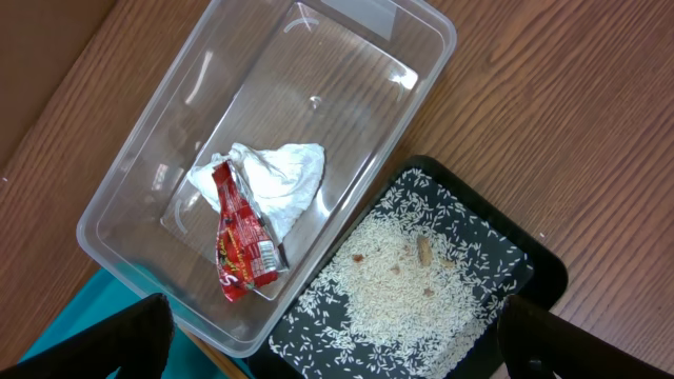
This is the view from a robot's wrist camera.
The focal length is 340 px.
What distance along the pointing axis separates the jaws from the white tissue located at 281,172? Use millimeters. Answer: Around 251 millimeters to go.
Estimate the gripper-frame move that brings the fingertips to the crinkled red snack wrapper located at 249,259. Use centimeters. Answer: Go 8.7 centimeters to the left, 13.6 centimeters down and 20.9 centimeters forward.
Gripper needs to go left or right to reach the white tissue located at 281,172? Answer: Left, I think.
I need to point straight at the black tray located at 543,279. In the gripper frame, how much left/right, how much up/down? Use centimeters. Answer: To line the gripper up with the black tray located at 543,279 in its own frame, it should move 20.1 centimeters to the right and 14.5 centimeters down.
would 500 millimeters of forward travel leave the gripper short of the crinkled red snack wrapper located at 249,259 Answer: No
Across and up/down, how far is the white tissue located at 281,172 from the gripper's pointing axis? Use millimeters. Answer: To center the white tissue located at 281,172 on the tool axis, the gripper moves 55 millimeters to the left and 58 millimeters down.
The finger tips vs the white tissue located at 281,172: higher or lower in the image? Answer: In the image, the finger tips appear lower than the white tissue located at 281,172.
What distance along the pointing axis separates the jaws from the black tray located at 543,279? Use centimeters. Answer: About 19.1 centimeters, forward only.
